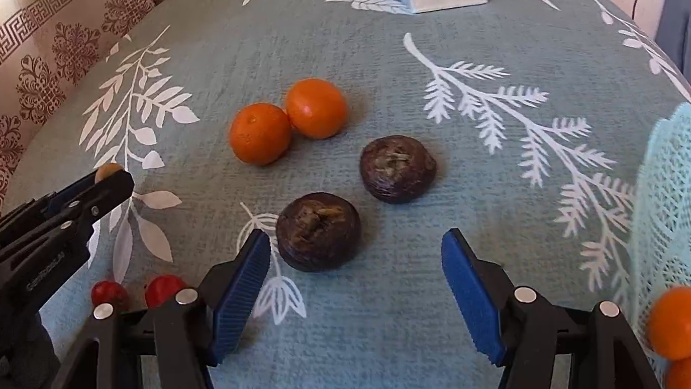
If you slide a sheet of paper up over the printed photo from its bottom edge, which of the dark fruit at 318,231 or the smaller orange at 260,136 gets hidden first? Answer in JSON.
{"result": "the dark fruit"}
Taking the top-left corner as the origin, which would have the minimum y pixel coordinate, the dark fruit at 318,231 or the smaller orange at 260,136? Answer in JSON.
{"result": "the smaller orange"}
